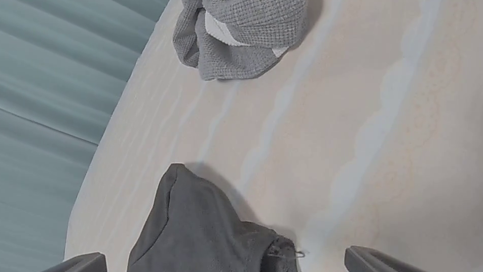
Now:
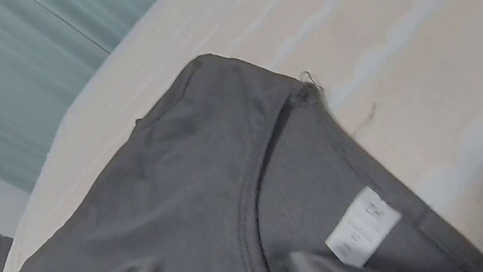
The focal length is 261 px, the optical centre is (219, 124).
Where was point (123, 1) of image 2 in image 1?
[97, 91]
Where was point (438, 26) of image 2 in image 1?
[388, 182]
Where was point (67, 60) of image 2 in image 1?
[58, 160]
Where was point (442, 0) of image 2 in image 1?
[391, 135]
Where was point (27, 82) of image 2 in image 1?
[25, 190]
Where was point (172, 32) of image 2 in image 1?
[139, 139]
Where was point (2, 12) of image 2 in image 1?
out of view
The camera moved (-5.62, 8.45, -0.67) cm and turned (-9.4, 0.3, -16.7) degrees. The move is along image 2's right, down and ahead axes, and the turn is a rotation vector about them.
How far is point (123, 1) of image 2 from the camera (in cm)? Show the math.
In image 1: (97, 91)
Lens distortion: too large to triangulate
Estimated depth ≈ 130.1 cm
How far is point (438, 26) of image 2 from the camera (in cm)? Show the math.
In image 1: (388, 182)
Lens distortion: too large to triangulate
Estimated depth ≈ 11.4 cm
